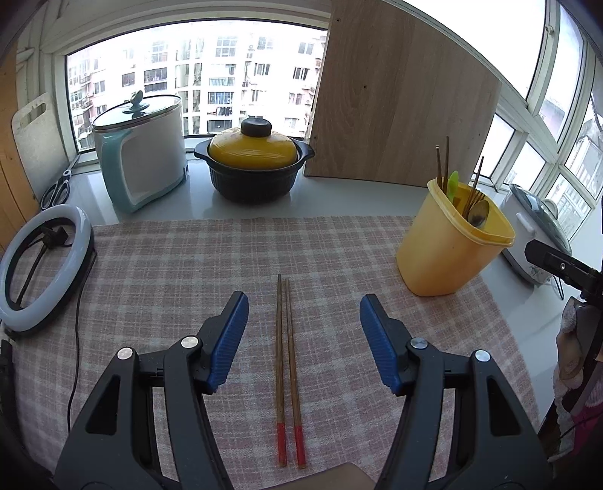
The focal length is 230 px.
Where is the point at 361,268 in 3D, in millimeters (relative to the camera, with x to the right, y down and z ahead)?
(84, 44, 318)

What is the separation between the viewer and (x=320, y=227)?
36.1cm

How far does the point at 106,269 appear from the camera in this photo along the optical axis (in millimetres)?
226

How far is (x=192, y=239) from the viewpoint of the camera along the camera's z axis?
0.972ft

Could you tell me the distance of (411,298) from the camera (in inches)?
11.62

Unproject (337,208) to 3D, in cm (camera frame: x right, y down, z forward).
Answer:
(6.2, -5.2, 40.8)

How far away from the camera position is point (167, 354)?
63 millimetres

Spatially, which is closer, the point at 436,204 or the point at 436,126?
the point at 436,204

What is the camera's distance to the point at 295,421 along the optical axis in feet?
0.549

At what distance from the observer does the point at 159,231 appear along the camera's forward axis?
29.1 centimetres

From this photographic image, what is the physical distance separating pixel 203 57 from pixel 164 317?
0.484 meters

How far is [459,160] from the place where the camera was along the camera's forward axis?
1.727 feet

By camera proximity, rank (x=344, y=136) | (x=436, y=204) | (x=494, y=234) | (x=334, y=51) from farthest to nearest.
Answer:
1. (x=344, y=136)
2. (x=334, y=51)
3. (x=494, y=234)
4. (x=436, y=204)

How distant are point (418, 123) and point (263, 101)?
357 mm

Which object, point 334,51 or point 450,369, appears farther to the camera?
point 334,51

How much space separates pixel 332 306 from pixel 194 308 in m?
0.161

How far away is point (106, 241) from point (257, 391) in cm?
29.4

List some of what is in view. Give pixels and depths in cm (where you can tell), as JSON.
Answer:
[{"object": "chopsticks", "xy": [293, 371], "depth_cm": 20.5}, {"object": "checked cloth", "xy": [189, 264], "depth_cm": 26.8}, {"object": "wooden board", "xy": [400, 98], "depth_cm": 38.7}, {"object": "yellow-lidded pot", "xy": [254, 162], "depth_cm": 31.3}, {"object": "ring light", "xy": [42, 264]}, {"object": "white cooker", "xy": [141, 155], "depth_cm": 26.1}]
